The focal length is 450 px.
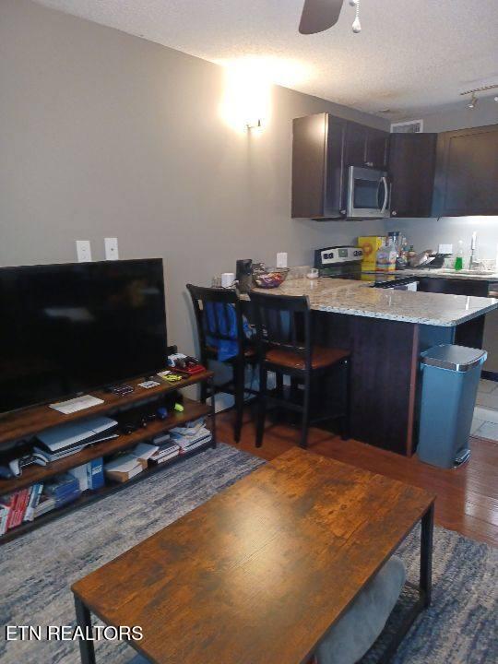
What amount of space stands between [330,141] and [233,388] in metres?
2.11

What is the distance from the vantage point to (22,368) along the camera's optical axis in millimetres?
2000

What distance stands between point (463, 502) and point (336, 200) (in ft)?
8.24

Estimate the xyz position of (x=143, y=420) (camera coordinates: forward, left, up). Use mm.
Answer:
(2473, 580, -489)

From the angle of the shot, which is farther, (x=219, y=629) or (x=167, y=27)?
(x=167, y=27)

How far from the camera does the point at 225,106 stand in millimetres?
3125

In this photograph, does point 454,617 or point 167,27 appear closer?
point 454,617

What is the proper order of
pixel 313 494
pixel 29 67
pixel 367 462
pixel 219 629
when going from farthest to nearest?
pixel 367 462 > pixel 29 67 > pixel 313 494 > pixel 219 629

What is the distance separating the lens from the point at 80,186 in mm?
2428

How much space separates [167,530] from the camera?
133 cm

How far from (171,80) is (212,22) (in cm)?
50

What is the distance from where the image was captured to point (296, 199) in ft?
12.5

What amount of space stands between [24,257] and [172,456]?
4.36 feet

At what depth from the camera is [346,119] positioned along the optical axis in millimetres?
3865

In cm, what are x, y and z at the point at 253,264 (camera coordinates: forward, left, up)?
(352, -3, 53)

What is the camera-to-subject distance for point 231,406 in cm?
350

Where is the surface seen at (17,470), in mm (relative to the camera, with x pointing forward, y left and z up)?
(1932, 991, -595)

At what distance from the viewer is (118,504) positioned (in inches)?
87.5

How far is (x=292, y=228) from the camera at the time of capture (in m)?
3.88

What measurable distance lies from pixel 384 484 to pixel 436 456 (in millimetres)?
1166

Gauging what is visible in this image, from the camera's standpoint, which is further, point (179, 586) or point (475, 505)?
point (475, 505)

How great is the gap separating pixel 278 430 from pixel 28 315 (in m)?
1.78

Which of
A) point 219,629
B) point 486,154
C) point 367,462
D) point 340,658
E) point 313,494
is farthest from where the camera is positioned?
point 486,154
